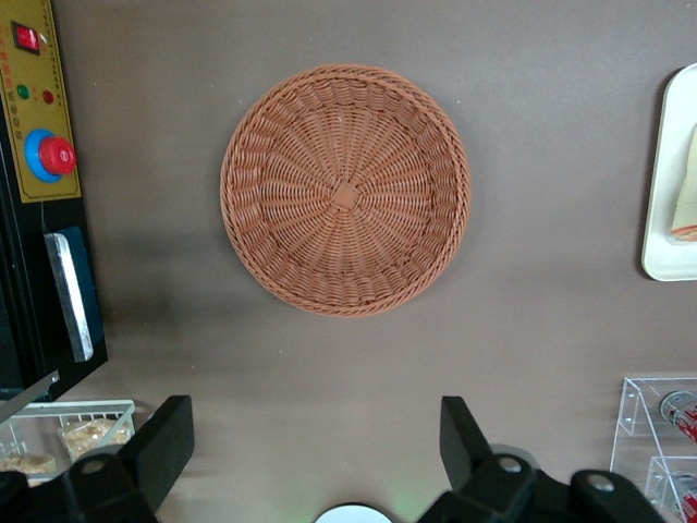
[request] Moving sideways, through which edge could the tray at (669,260) leave the frame only after the longer trip: left or right?
A) left
B) right
[reply] A
[request] The tray at (669,260) would fall on which page of a book spread, right or left, if the image is printed as-is?
A) left
B) right
[reply] B
